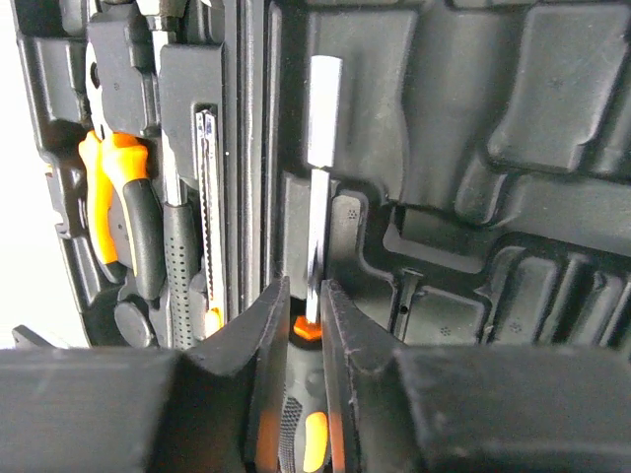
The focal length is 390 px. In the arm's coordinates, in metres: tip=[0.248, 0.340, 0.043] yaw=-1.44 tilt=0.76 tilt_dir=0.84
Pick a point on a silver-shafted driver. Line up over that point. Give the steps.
Silver-shafted driver: at (316, 168)
Where the gripper would land: (310, 283)
Gap right in the image ≈ 0.004 m
Gap up in the image ≈ 0.046 m
Image right, in the arm's axes = (cos(yaw), sin(yaw)) = (cos(-1.44), sin(-1.44)) = (0.130, -0.991)
Image up, in the arm's axes = (-sin(yaw), cos(yaw)) = (0.991, 0.130)
Move = gap right × image right + gap up × image up = 0.004 × (0.130, -0.991) + 0.046 × (0.991, 0.130) = (0.046, 0.002) m
Target = tip + move = (0.248, 0.340) + (0.046, 0.002) = (0.294, 0.342) m
Length of the move = √(0.046² + 0.002²) = 0.046 m
Lined up before moving (within 0.02 m)? 0.046 ≥ 0.02, so no
